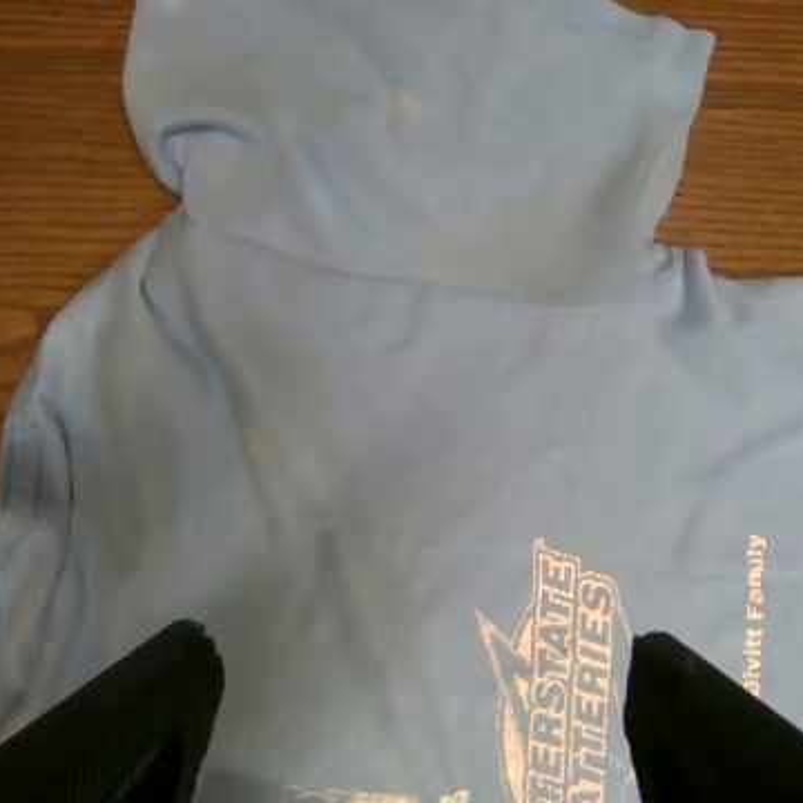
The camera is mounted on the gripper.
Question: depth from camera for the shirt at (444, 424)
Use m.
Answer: ~0.260 m

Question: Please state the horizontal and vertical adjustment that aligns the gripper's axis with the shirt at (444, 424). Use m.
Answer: 0.008 m right, then 0.049 m down

